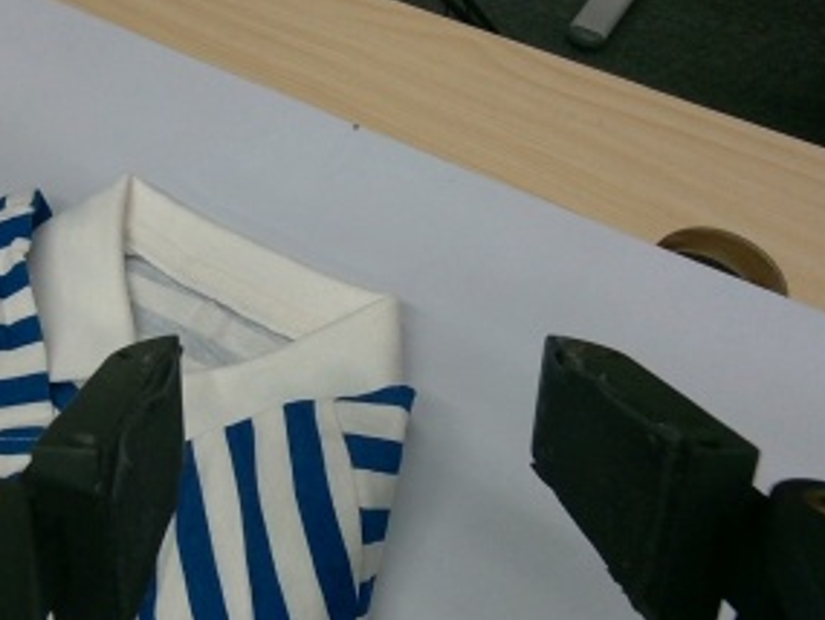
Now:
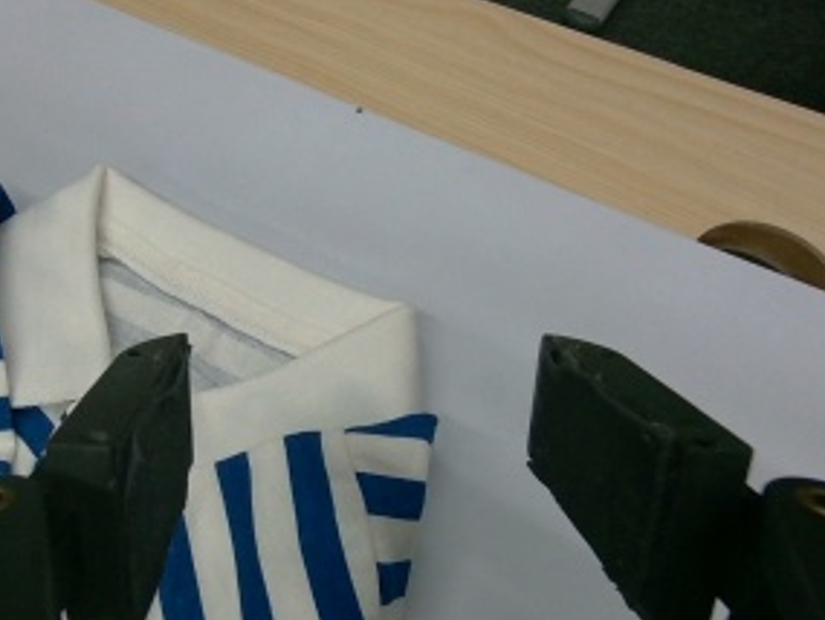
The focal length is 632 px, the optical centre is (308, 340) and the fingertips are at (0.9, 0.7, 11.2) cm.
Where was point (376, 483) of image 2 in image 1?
[360, 442]
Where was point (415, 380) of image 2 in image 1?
[397, 359]
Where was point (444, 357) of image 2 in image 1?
[425, 342]
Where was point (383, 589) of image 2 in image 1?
[365, 533]
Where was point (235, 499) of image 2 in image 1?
[241, 458]
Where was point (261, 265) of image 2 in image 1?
[266, 261]
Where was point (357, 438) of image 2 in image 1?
[345, 406]
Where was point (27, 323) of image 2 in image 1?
[63, 310]
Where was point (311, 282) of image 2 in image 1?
[309, 276]
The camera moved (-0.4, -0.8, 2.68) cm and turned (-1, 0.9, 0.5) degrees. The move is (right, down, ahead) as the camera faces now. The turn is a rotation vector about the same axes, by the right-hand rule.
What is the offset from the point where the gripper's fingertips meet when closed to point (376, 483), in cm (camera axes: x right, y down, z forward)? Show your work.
In image 1: (360, 442)
Lens distortion: small
With the camera's turn undone = (360, 442) rotated by (1, -0.9, -0.5) degrees = (351, 430)
Parallax in y = 430 - 483 = -53 px
Pixels from centre = 430 - 340 = 90 px
Depth = (focal length × move down - pixels from centre × move ahead) / parallax = (632 × (-0.8) - 90 × 2.68) / (-53) = (-505.6 - 241.2) / (-53) = -746.8 / (-53) = 14.1 cm
Right of the camera = (x - centre x) × depth / focal length = (376 - 308) × 14.1 / 632 = 1.5 cm
Down from the camera = (y - centre y) × depth / focal length = (483 - 340) × 14.1 / 632 = 3.2 cm
From the fingertips = (right, down, depth) - fingertips = (1.5, 3.2, 14.1) - (0.9, 0.7, 11.2) = (0.6, 2.5, 2.9) cm
Between the fingers? no
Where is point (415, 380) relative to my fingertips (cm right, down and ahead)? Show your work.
In image 1: (397, 359)
Lens distortion: small
With the camera's turn undone = (397, 359) rotated by (1, -0.9, -0.5) degrees = (387, 347)
Parallax in y = 347 - 380 = -33 px
Pixels from centre = 347 - 340 = 7 px
Depth = (focal length × move down - pixels from centre × move ahead) / parallax = (632 × (-0.8) - 7 × 2.68) / (-33) = (-505.6 - 18.76) / (-33) = -524.36 / (-33) = 15.9 cm
Right of the camera = (x - centre x) × depth / focal length = (415 - 308) × 15.9 / 632 = 2.7 cm
Down from the camera = (y - centre y) × depth / focal length = (380 - 340) × 15.9 / 632 = 1.0 cm
From the fingertips = (right, down, depth) - fingertips = (2.7, 1.0, 15.9) - (0.9, 0.7, 11.2) = (1.8, 0.3, 4.7) cm
Between the fingers? no
